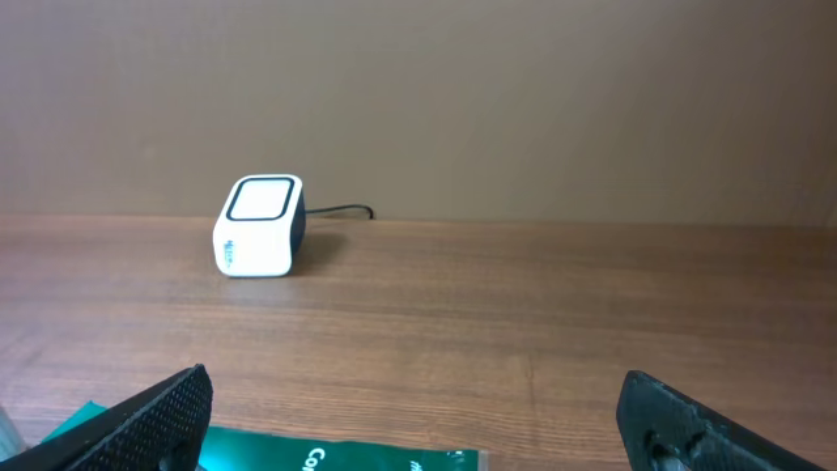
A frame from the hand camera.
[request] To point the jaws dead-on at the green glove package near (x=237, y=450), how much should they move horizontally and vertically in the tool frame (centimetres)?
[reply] 11.8 centimeters to the left and 17.6 centimeters down, then it's aligned.
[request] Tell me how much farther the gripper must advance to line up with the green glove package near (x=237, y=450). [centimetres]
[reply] 12.2 centimeters.
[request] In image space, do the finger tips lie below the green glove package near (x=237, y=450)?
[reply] No.
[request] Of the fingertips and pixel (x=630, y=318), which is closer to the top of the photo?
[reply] Pixel (x=630, y=318) is closer to the top edge than the fingertips.
